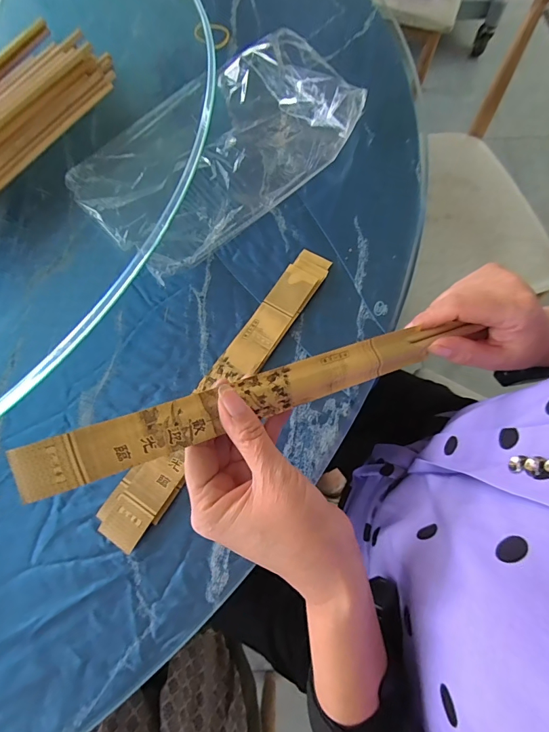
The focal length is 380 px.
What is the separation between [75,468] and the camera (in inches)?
8.11

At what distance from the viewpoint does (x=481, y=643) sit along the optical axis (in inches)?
6.85

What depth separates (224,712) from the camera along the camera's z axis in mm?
492

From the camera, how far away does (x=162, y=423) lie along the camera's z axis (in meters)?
0.217

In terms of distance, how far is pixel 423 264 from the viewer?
0.712 m

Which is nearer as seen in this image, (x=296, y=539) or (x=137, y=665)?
(x=296, y=539)

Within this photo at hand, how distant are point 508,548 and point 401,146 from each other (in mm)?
390

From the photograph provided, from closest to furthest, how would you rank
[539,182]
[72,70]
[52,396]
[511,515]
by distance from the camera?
[511,515] → [52,396] → [72,70] → [539,182]

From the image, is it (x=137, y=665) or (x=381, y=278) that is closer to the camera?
(x=137, y=665)

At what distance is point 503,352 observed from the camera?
0.277 metres

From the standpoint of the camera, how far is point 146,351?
1.096 feet

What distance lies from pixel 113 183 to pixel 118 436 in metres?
0.293

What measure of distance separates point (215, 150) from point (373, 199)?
6.79 inches

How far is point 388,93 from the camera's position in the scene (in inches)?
16.63

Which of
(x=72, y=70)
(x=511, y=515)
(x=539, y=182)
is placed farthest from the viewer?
(x=539, y=182)

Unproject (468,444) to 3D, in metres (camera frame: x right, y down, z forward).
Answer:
(0.142, 0.058, 0.282)

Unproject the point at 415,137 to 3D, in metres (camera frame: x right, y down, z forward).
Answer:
(0.149, -0.242, 0.404)

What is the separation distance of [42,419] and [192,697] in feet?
1.304

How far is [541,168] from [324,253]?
1415 millimetres

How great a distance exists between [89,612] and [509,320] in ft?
1.156

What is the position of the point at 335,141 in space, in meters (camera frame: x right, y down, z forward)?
(0.063, -0.229, 0.391)

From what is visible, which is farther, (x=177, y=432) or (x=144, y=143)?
(x=144, y=143)

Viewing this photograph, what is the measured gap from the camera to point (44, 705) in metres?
0.251
